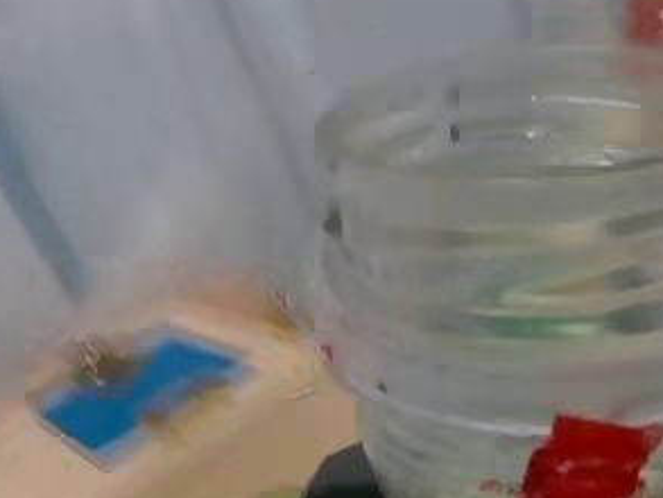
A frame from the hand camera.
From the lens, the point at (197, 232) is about 41.3 cm away.
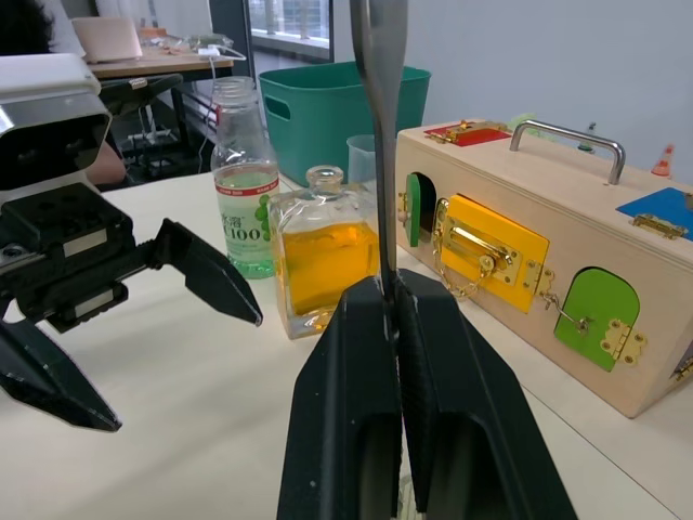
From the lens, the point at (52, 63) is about 15.4 cm away.
